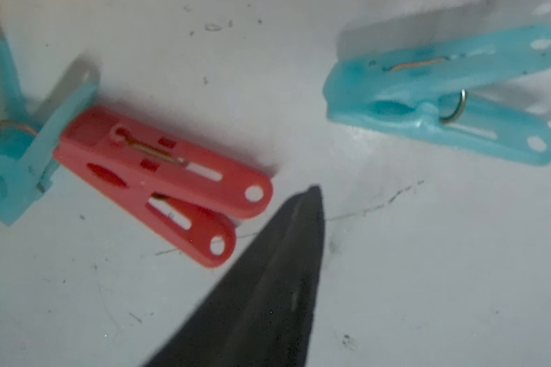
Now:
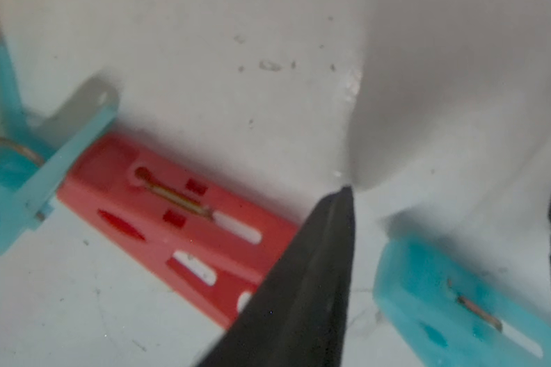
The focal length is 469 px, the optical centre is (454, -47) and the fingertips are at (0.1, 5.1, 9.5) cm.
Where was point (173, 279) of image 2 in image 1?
[154, 223]
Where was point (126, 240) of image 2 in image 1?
[112, 189]
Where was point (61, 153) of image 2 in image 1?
[55, 116]
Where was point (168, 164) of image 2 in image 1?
[143, 127]
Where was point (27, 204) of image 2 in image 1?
[30, 169]
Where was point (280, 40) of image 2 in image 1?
[217, 5]
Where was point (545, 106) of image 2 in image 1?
[420, 27]
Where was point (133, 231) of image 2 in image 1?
[116, 179]
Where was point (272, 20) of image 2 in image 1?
out of view
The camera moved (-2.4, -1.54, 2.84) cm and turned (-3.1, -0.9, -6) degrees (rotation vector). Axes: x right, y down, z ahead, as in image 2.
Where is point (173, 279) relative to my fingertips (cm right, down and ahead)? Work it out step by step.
Same point in image 1: (154, 223)
Lens distortion: small
Corrected for the turn = (154, 223) rotated by (3.1, 0.9, 6) degrees = (148, 157)
Shift in y = 157 - 279 = -122 px
Pixels from centre = 157 - (-47) = 204 px
Depth = (focal length × move down - pixels from centre × move ahead) / shift = (469 × (-1.54) - 204 × 2.84) / (-122) = (-722.26 - 579.36) / (-122) = -1301.62 / (-122) = 10.7 cm
Right of the camera ≈ -6.4 cm
Down from the camera ≈ 7.0 cm
From the fingertips = (right, down, depth) - fingertips = (-6.4, 7.0, 10.7) - (0.1, 5.1, 9.5) = (-6.5, 1.9, 1.2) cm
Between the fingers? no
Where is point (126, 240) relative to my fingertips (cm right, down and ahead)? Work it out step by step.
Same point in image 1: (112, 189)
Lens distortion: small
Corrected for the turn = (112, 189) rotated by (3.1, 0.9, 6) degrees = (110, 121)
Shift in y = 121 - 240 = -119 px
Pixels from centre = 121 - (-47) = 168 px
Depth = (focal length × move down - pixels from centre × move ahead) / shift = (469 × (-1.54) - 168 × 2.84) / (-119) = (-722.26 - 477.12) / (-119) = -1199.38 / (-119) = 10.1 cm
Right of the camera ≈ -7.1 cm
Down from the camera ≈ 5.8 cm
From the fingertips = (right, down, depth) - fingertips = (-7.1, 5.8, 10.1) - (0.1, 5.1, 9.5) = (-7.2, 0.7, 0.6) cm
Between the fingers? no
